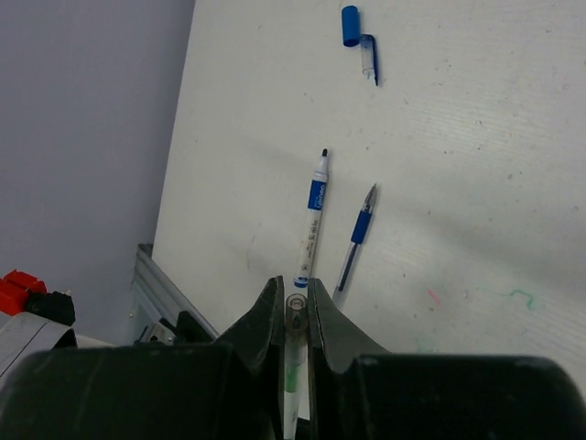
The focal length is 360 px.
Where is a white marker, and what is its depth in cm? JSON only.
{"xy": [320, 176], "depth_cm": 34.0}
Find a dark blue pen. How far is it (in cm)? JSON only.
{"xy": [363, 220], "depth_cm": 31.3}
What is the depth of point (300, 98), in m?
0.375
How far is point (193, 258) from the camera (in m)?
0.530
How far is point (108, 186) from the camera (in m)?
0.588
